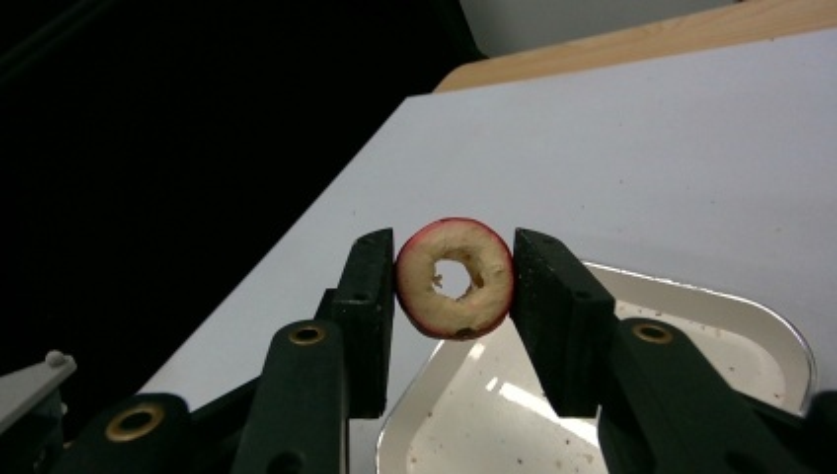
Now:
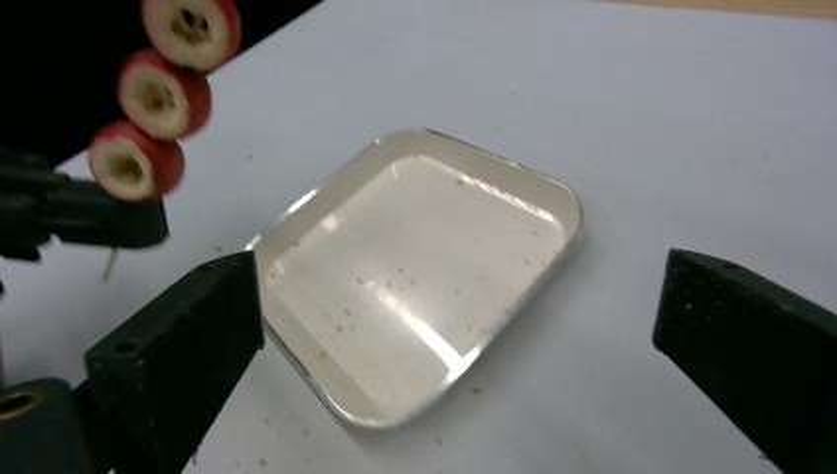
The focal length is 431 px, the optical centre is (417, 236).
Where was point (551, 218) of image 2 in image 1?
[742, 341]
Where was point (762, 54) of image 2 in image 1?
out of view
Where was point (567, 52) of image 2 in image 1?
[666, 119]
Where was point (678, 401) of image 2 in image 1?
out of view
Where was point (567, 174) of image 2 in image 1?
[736, 275]
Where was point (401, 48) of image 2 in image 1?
[474, 156]
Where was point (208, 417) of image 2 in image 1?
on the gripper
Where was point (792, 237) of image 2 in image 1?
out of view
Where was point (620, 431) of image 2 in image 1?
out of view
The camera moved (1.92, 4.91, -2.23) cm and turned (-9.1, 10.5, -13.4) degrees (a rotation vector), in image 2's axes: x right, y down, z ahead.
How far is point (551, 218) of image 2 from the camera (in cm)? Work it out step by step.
Match in image 1: (742, 341)
Lens distortion: small
With the camera's turn undone = (742, 341) rotated by (9.1, -10.5, 13.4) degrees = (604, 318)
Parallax in y = 318 - 218 = 100 px
Pixels from centre = 318 - 236 = 82 px
Depth = (focal length * move down - pixels from centre * move ahead) / parallax = (431 * 4.91 - 82 * (-2.23)) / 100 = (2116.21 - (-182.86)) / 100 = 2299.07 / 100 = 23.0 cm
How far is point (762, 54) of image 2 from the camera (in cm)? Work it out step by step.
Match in image 1: out of view, so can't triangulate
Depth ≈ 26.3 cm
